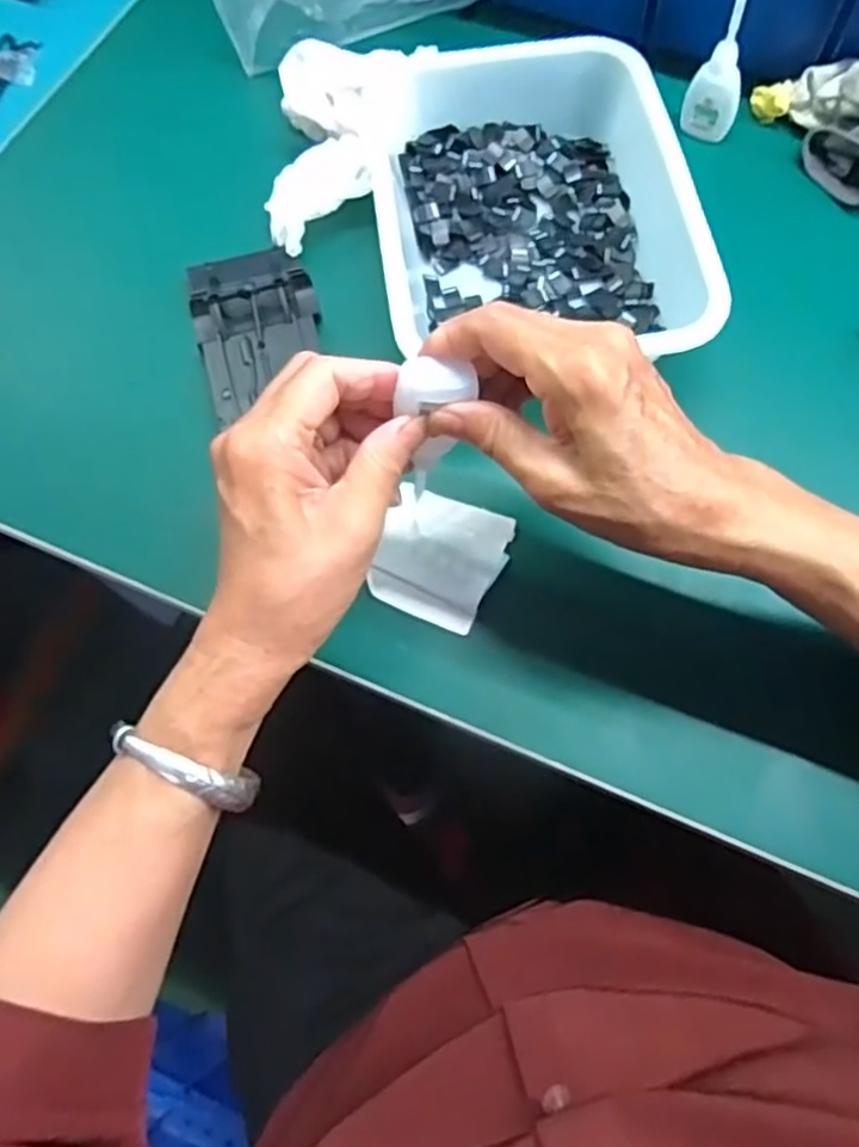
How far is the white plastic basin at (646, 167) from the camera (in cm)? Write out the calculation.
Edges: (374, 216), (706, 216)
Real span ≈ 21.1 cm
Apparent span = 706 − 374 = 332 px
Focal length ≈ 780 px
Depth = focal length × real span / apparent span = 780 × 21.1 / 332 = 49.6 cm
